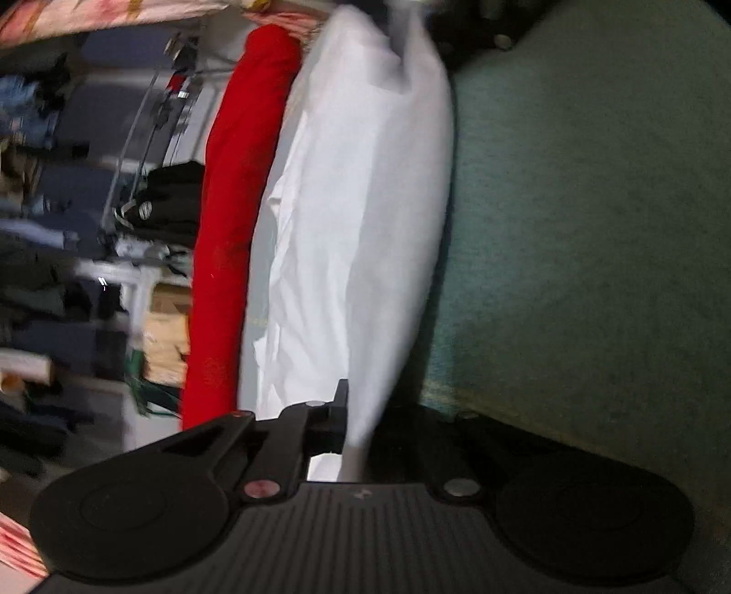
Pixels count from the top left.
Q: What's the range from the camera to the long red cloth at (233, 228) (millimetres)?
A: 549 millimetres.
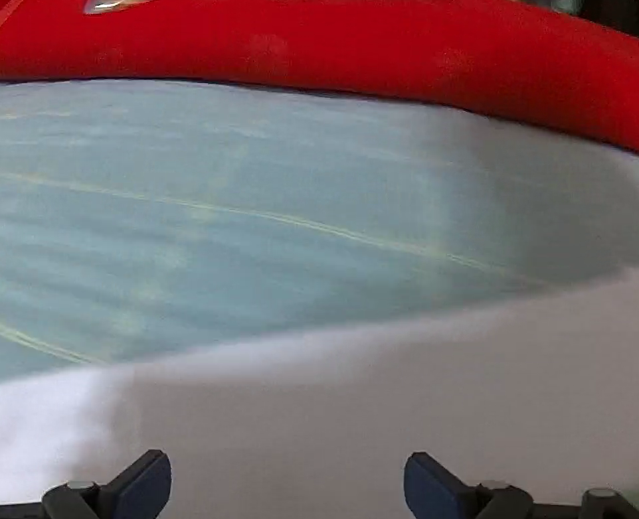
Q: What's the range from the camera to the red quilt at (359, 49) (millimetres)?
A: 517 millimetres.
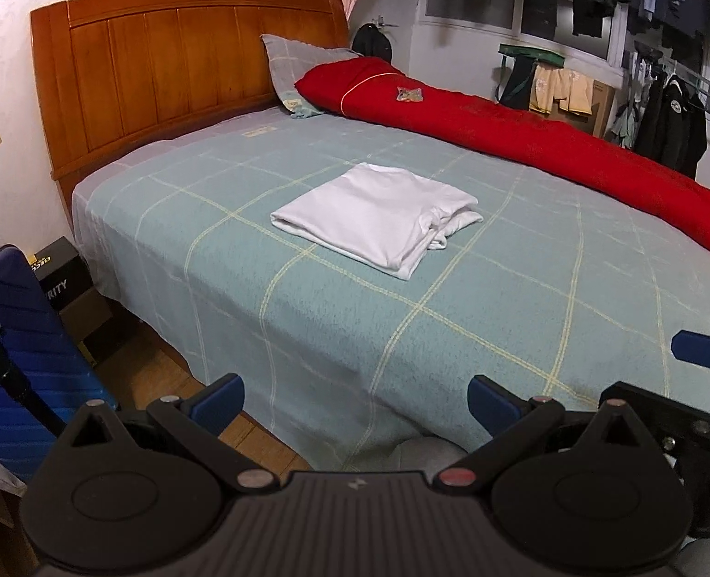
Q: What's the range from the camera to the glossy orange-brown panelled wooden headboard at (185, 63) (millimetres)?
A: 801 millimetres.
